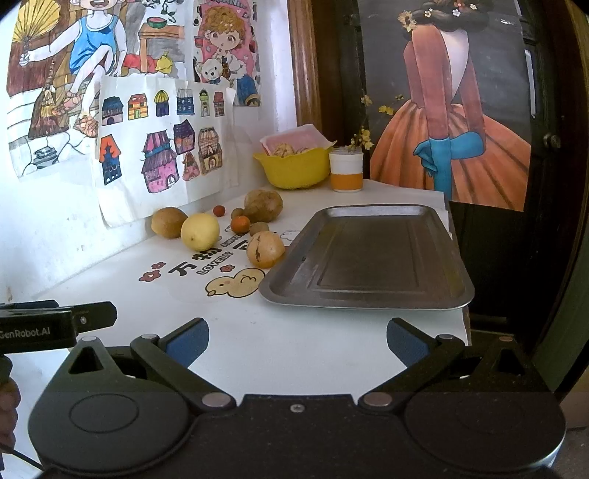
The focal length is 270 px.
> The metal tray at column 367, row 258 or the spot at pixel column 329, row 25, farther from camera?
the spot at pixel column 329, row 25
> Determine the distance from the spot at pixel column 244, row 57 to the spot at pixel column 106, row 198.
513 millimeters
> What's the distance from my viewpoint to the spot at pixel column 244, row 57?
582 millimeters
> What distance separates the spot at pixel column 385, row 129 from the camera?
846 millimeters
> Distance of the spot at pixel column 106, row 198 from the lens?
358 millimeters
